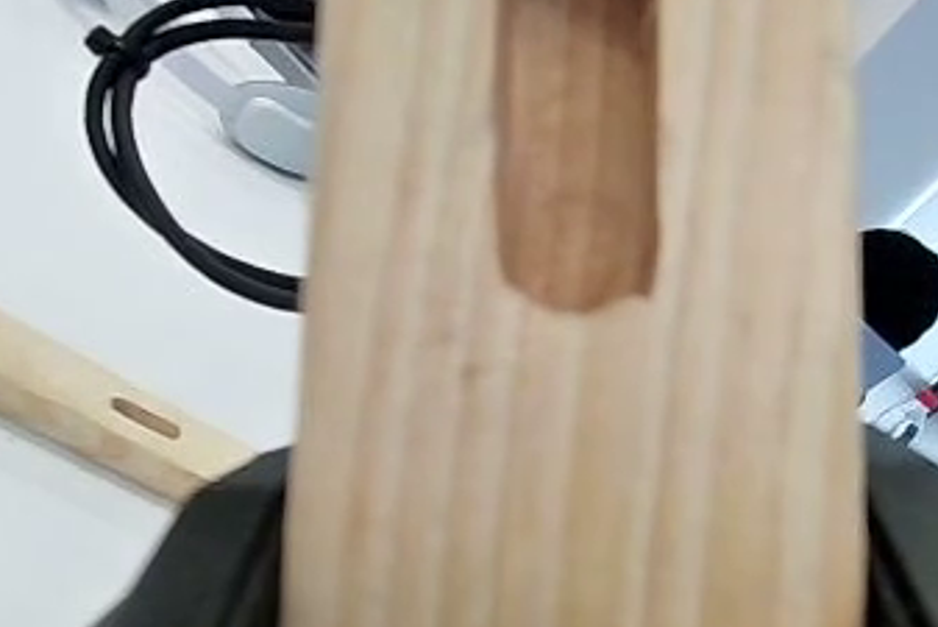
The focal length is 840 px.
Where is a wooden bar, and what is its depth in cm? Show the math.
Pixel: (577, 578)
Endpoints: (307, 362), (855, 362)
Size in the image = 855 − 307 = 548 px
Physical size ≈ 4.1 cm
Depth = focal length × physical size ÷ size in the image = 840 × 4.1 ÷ 548 = 6.3 cm
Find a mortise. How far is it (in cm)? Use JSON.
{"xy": [132, 411], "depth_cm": 34.5}
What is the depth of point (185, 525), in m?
0.069
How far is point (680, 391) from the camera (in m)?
0.062
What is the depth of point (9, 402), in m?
0.327
